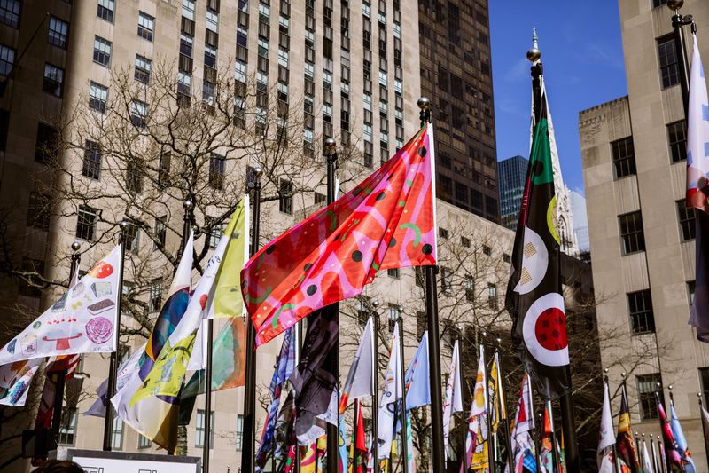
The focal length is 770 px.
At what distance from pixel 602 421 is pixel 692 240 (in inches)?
747

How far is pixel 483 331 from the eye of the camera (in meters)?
29.5

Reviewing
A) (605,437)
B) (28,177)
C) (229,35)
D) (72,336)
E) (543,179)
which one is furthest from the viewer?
(229,35)

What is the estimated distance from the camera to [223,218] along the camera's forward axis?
2600cm

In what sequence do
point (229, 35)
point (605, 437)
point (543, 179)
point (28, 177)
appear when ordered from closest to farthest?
point (543, 179), point (605, 437), point (28, 177), point (229, 35)

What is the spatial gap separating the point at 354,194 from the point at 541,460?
2395 cm

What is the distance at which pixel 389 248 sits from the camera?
11500 millimetres

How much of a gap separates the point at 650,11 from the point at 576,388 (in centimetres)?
2565

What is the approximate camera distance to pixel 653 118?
1892 inches

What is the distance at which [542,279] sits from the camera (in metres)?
9.69

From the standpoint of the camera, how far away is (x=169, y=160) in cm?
2930

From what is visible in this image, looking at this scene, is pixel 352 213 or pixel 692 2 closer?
pixel 352 213

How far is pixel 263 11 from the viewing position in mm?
72125

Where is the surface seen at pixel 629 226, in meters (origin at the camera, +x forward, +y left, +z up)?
(48.53, -17.28, 0.61)

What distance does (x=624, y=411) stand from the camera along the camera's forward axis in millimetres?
31781

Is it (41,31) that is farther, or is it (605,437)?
(41,31)

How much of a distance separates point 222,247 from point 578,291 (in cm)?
4505

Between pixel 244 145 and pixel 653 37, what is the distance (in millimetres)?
31710

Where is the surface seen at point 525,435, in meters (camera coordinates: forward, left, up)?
(29.19, -6.44, -7.50)

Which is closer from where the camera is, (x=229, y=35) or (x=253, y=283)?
(x=253, y=283)

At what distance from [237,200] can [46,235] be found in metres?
16.6

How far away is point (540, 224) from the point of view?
1009cm

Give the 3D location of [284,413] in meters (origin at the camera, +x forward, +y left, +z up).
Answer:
(19.52, 1.78, -4.48)
